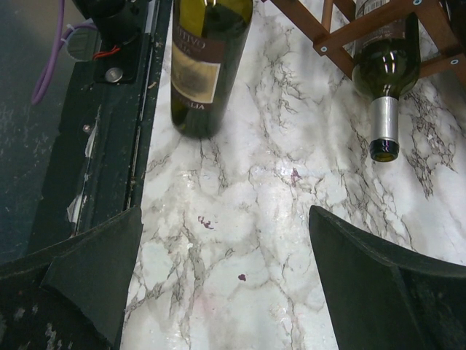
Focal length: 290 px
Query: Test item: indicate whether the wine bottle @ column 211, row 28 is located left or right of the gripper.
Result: left
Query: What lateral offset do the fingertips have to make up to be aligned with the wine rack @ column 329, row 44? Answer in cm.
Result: right by 12.4
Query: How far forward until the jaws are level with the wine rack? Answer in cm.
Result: 26.9
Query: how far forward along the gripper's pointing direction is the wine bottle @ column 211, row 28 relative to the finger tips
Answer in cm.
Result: 17.5
